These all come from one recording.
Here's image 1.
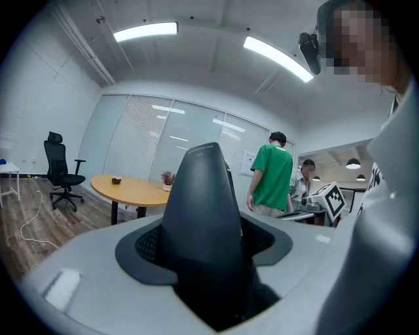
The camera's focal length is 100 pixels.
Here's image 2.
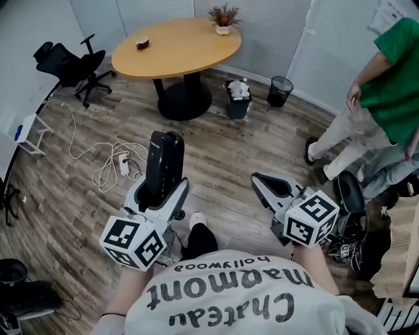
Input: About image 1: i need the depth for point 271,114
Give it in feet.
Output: 7.0ft
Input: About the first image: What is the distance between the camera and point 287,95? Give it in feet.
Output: 6.7ft
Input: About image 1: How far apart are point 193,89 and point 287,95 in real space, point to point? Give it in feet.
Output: 8.9ft
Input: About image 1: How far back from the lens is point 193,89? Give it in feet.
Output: 6.0ft
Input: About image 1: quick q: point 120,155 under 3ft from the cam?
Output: no
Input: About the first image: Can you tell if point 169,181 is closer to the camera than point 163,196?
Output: no
